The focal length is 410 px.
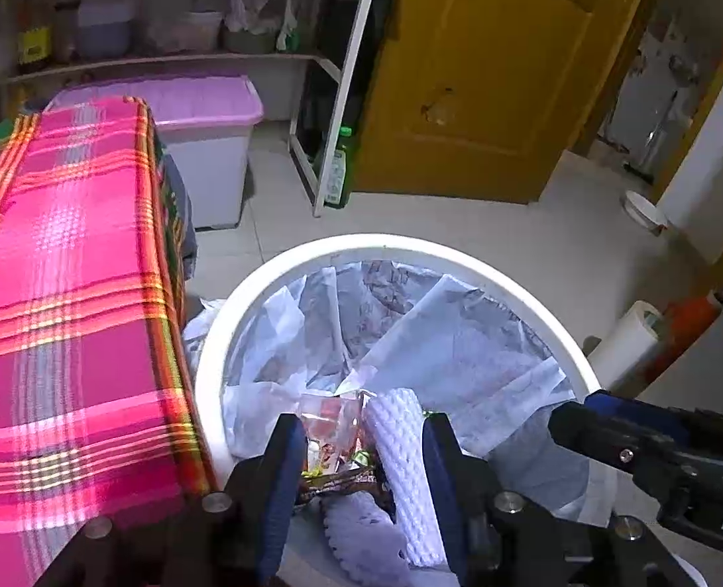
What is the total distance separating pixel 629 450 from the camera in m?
0.111

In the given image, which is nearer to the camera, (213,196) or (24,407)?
(24,407)

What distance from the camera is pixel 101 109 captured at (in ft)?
0.968

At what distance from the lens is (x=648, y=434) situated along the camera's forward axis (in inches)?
4.32

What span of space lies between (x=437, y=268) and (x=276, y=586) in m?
0.226

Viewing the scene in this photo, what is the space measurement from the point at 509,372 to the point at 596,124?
9.034ft

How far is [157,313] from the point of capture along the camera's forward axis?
6.43 inches

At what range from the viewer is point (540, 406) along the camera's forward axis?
0.263 metres

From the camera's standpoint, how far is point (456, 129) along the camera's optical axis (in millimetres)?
1166

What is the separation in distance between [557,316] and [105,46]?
1458 mm

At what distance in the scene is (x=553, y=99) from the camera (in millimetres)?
1178

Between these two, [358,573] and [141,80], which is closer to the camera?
[358,573]

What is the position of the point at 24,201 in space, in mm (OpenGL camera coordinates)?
(-216, 64, -191)

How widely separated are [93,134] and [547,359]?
392 millimetres

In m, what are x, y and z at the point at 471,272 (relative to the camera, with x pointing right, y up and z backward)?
(0.078, 0.015, -0.284)

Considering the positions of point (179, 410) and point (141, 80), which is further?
point (141, 80)

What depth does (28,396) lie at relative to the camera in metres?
0.117

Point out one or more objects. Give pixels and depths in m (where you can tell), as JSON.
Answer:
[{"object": "closed yellow-brown wooden door", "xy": [491, 53], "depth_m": 0.997}, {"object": "pink plaid cloth", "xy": [6, 319]}]
